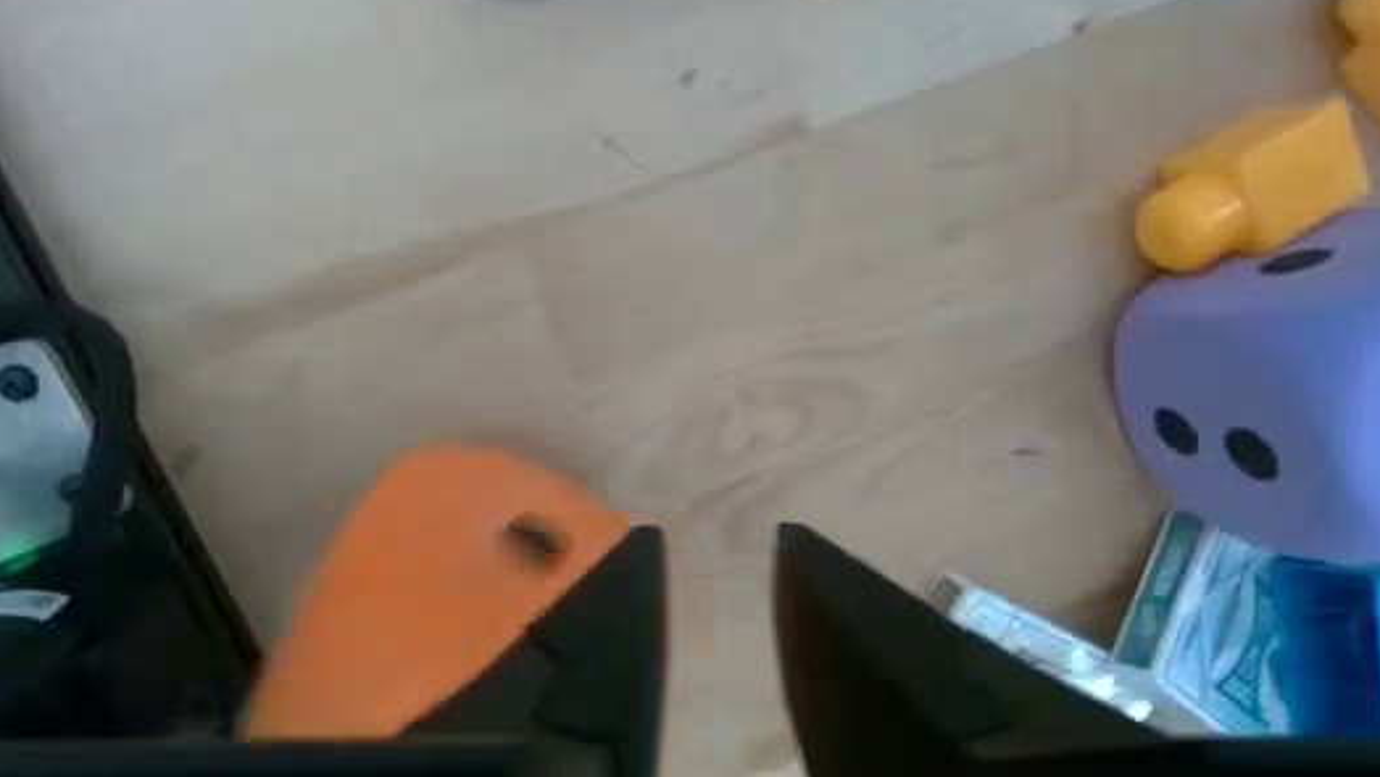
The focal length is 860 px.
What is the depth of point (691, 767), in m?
0.295
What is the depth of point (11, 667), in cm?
13.9
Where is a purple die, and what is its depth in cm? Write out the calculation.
Location: (1294, 354)
Endpoints: (1293, 243), (1293, 551)
Size in the image = 551 − 243 = 308 px
Actual size ≈ 8.8 cm
Distance from the camera = focal length × actual size / size in the image = 860 × 8.8 / 308 = 24.6 cm
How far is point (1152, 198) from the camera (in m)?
0.262
